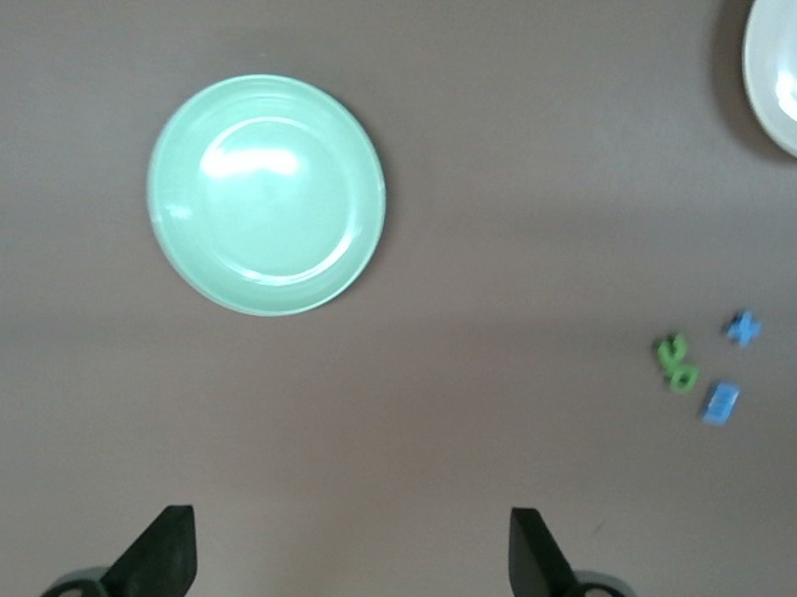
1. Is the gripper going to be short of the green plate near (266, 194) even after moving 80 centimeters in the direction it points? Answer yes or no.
no
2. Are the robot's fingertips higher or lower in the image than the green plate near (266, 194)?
lower
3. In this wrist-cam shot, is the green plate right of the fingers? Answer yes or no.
no
